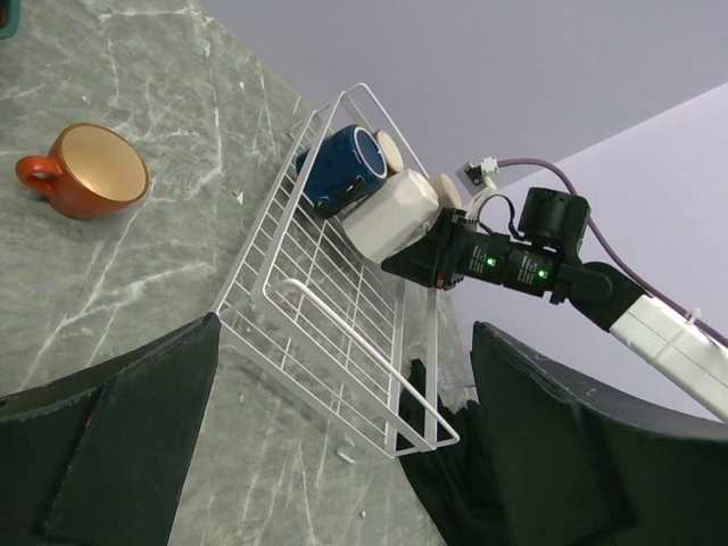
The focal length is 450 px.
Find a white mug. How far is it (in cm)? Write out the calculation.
Position in the image: (398, 213)
Opposite edges: (357, 250), (429, 184)
Apparent span = √((429 − 357)² + (250 − 184)²) = 98 px
Real span ≈ 12.4 cm
Depth = focal length × real span / apparent span = 450 × 12.4 / 98 = 56.9 cm
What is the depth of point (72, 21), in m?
0.412
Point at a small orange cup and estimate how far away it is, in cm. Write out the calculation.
Position in the image: (92, 175)
Opposite edges: (49, 200), (130, 144)
Apparent span = √((130 − 49)² + (200 − 144)²) = 98 px
Real span ≈ 7.0 cm
Depth = focal length × real span / apparent span = 450 × 7.0 / 98 = 32.1 cm
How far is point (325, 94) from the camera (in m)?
0.757
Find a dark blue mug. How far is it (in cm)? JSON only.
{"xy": [349, 165], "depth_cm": 52.2}
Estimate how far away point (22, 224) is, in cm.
31.2
